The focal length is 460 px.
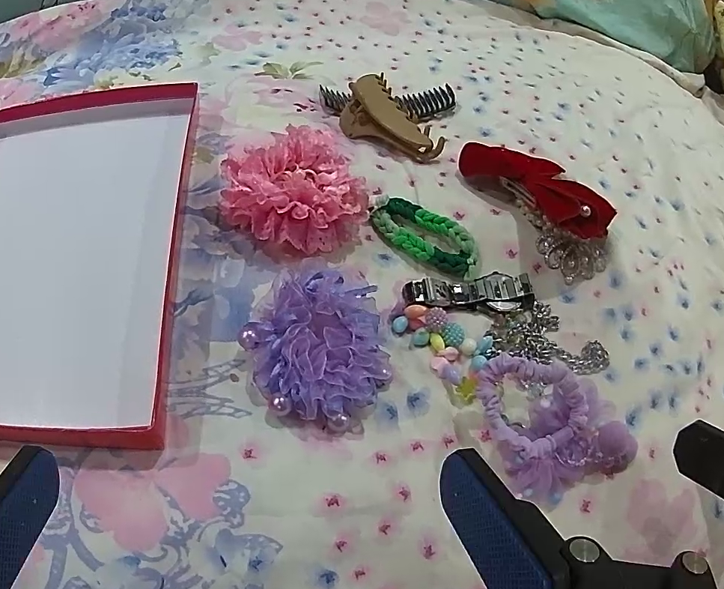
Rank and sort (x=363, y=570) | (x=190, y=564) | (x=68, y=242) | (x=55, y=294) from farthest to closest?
(x=68, y=242) → (x=55, y=294) → (x=363, y=570) → (x=190, y=564)

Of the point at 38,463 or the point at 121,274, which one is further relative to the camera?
the point at 121,274

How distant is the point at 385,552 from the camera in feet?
0.62

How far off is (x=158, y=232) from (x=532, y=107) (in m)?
0.38

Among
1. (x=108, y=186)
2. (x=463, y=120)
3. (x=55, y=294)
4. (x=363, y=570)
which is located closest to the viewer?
(x=363, y=570)

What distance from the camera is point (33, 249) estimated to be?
244 mm

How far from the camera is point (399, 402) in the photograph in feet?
0.79

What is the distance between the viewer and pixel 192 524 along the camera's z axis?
172 mm

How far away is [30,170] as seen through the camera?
28.5 cm

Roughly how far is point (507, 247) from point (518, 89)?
0.24m

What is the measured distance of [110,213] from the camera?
0.888 ft

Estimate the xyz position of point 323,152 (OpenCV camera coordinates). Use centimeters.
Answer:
(-2.2, -9.1, 28.6)

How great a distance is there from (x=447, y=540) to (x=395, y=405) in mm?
76

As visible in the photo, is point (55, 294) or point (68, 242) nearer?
point (55, 294)

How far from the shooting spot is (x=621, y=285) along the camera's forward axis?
0.28 metres

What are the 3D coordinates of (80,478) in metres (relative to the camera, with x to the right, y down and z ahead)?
(-0.125, 0.085, 0.171)

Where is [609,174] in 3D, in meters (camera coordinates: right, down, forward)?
(0.231, -0.107, 0.370)

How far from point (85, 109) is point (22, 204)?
0.11 meters

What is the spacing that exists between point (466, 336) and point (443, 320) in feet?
0.06

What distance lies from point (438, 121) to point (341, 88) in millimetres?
101

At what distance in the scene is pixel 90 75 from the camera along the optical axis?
374mm

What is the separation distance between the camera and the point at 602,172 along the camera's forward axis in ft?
1.21
